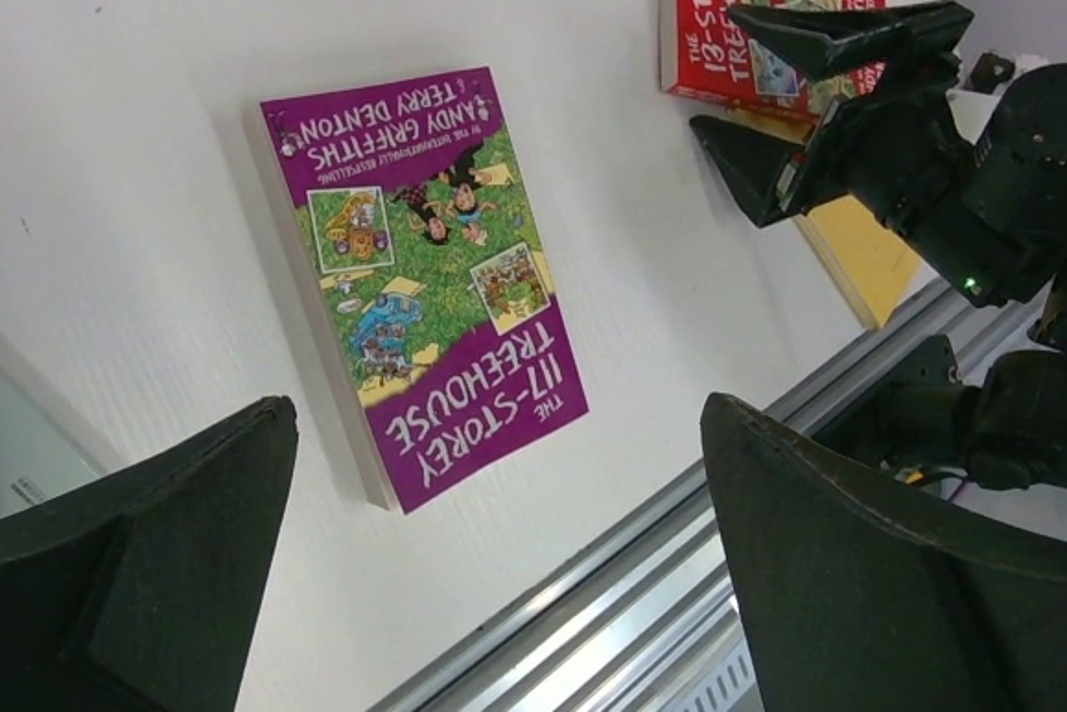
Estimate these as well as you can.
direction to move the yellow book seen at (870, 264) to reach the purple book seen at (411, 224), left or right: left
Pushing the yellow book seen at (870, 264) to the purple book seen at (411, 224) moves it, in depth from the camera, closer
